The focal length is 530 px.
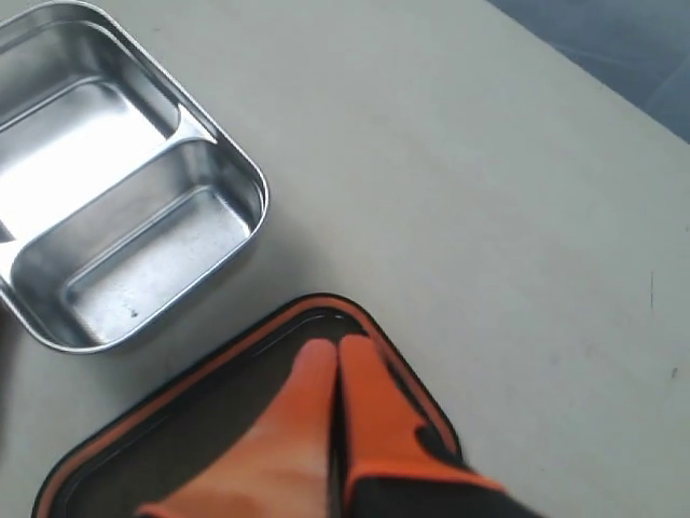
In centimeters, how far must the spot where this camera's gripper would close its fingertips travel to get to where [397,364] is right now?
23.0

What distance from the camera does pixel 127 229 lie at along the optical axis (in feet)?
1.18

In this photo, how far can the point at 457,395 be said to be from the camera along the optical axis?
341 mm

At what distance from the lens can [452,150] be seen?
1.363 ft

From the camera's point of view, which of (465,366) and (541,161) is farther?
(541,161)

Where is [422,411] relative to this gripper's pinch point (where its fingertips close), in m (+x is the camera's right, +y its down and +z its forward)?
(0.050, 0.077, 0.213)

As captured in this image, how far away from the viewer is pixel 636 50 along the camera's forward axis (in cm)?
47.7

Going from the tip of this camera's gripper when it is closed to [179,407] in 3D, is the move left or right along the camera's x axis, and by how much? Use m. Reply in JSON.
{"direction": "left", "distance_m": 0.096}

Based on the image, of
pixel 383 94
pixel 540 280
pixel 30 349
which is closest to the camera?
pixel 30 349

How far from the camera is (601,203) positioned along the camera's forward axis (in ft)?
1.33

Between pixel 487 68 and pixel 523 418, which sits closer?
pixel 523 418

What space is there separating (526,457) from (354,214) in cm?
19.3

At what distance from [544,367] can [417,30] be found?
0.962 feet

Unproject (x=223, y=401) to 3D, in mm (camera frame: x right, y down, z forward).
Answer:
(-72, 100, 322)

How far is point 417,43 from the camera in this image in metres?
0.46

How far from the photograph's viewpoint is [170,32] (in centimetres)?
43.8

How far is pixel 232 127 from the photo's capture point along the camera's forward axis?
0.41 meters

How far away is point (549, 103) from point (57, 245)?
0.38 metres

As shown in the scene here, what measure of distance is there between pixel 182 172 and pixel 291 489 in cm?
32.3

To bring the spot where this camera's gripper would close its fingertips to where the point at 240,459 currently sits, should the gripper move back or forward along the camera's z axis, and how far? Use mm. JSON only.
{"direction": "back", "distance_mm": 49}

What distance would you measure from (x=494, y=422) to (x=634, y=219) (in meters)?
0.19

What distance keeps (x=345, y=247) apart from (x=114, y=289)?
0.15 metres

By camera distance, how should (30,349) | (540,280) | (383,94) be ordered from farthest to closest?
(383,94) → (540,280) → (30,349)

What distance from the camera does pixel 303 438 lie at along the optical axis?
77 millimetres

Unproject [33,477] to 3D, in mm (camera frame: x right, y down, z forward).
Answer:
(-172, 134, 298)

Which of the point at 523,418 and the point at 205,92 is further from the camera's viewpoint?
the point at 205,92

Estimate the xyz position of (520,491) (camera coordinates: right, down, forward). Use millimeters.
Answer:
(106, 153, 322)
